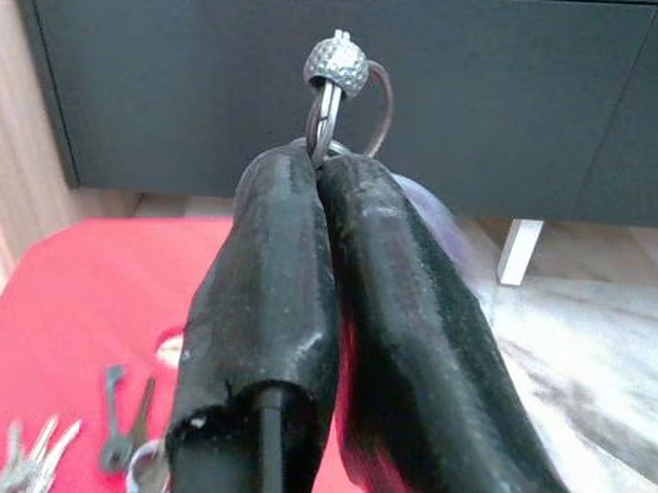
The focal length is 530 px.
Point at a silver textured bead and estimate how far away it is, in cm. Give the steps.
Pixel: (335, 59)
Opposite edges: (313, 51), (367, 78)
Span in the image = √((367 - 313)² + (78 - 51)²) = 60 px
True span ≈ 1.1 cm
Depth = focal length × true span / span in the image = 530 × 1.1 / 60 = 9.7 cm
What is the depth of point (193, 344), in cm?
6.2
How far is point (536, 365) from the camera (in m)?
0.859
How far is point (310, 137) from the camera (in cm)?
9.3
